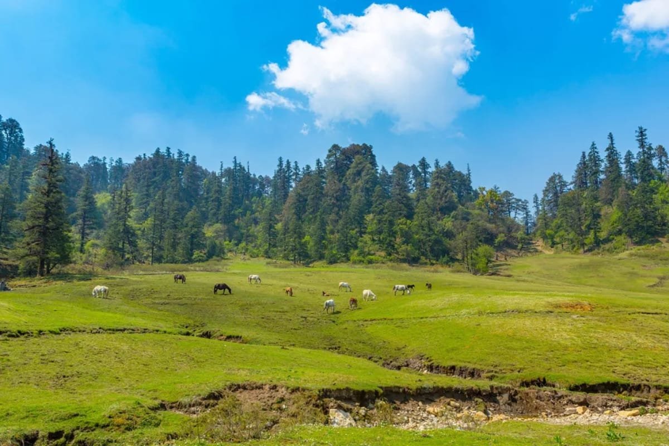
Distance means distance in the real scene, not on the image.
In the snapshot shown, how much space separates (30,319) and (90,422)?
74.4ft

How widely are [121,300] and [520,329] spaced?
45376 millimetres

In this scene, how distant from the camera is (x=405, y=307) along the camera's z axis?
50.0 meters

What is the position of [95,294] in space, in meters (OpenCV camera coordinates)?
(-30.44, 9.11, 51.34)

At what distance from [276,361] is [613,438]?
794 inches

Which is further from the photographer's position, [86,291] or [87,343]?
[86,291]

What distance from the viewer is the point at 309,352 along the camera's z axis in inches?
1304

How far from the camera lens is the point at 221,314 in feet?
153

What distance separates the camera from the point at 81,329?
105ft

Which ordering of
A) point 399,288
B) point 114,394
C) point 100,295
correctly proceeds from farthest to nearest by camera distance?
point 399,288
point 100,295
point 114,394

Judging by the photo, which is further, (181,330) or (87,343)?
(181,330)

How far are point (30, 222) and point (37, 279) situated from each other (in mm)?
11721

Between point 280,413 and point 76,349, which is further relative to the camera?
point 76,349

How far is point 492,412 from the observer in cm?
2300

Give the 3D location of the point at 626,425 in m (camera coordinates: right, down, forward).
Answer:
(13.58, 9.38, 18.75)

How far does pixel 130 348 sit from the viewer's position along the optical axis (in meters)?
27.9

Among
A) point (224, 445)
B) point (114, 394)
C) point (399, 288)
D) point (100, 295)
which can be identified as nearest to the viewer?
point (224, 445)

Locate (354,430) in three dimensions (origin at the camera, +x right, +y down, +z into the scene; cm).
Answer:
(79, 808, 1575)

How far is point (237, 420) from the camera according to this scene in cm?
1714

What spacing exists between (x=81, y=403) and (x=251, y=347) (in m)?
16.4

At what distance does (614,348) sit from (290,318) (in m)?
30.9

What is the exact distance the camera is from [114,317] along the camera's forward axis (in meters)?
38.8

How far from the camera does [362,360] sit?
3319 cm
